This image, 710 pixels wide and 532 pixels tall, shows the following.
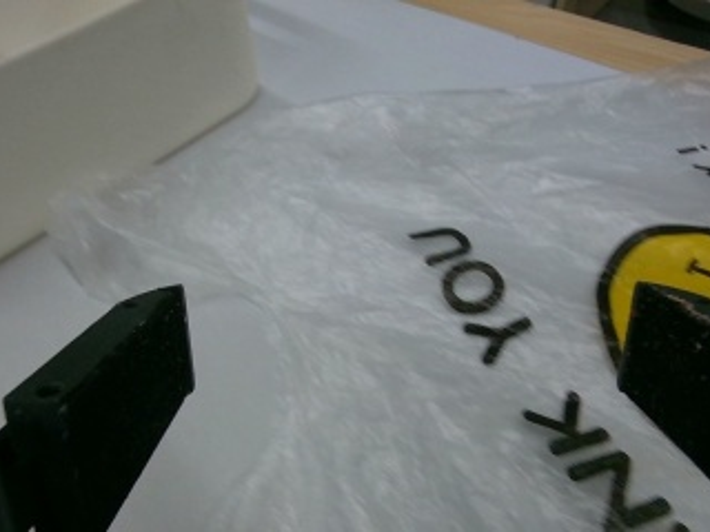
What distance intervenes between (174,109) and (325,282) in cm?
14.0

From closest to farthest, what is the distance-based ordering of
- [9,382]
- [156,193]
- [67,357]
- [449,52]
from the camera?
[67,357] → [9,382] → [156,193] → [449,52]

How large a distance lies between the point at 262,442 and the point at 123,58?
0.631ft

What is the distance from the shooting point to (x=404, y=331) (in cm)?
21.2

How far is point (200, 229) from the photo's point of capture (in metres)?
0.259

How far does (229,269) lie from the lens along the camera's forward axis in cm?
24.1

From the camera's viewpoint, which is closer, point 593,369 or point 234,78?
point 593,369

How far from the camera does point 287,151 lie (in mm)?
294

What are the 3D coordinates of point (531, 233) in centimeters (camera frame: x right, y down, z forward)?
(8.7, -1.6, 23.9)

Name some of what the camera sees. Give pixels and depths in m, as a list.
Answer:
- bin (52, 109): 0.221 m
- printed bag (384, 176): 0.275 m

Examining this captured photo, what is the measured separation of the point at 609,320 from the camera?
0.665ft

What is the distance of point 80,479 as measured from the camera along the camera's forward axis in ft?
0.200

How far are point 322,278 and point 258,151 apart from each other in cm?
10.8

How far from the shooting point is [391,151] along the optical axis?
287 mm

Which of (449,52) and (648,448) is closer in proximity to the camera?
(648,448)

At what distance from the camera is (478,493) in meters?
0.168

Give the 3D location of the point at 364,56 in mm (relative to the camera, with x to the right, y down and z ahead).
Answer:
(7, -156, 357)

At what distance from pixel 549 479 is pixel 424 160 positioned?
7.04 inches
